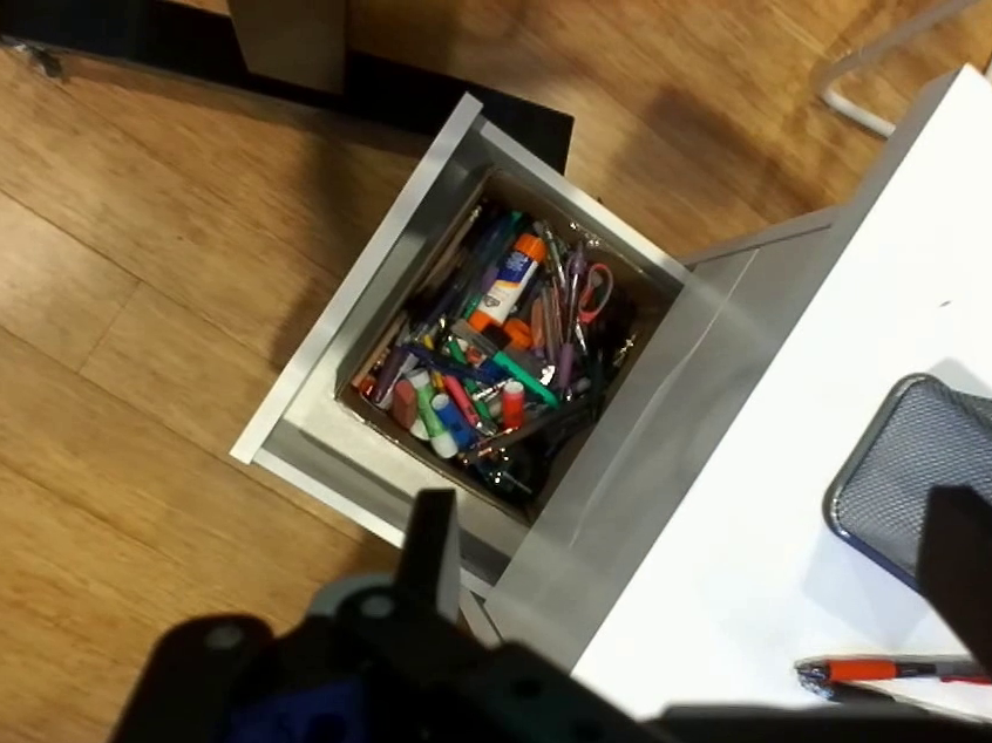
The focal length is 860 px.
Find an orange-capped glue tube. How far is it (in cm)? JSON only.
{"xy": [518, 267], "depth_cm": 75.0}
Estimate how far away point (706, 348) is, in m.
0.572
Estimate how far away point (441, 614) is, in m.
0.116
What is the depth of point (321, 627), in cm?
11.7
